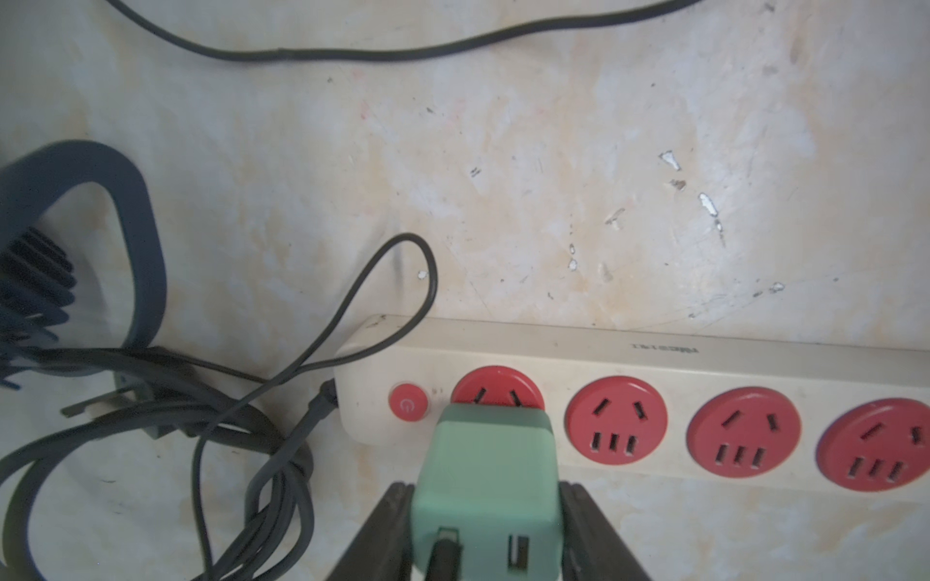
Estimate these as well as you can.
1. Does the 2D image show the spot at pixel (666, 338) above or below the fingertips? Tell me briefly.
The spot at pixel (666, 338) appears above the fingertips in the 2D image.
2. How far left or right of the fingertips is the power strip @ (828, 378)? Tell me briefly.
Measured sideways from the fingers, the position of the power strip @ (828, 378) is 12 centimetres right.
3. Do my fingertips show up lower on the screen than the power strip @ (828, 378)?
Yes.
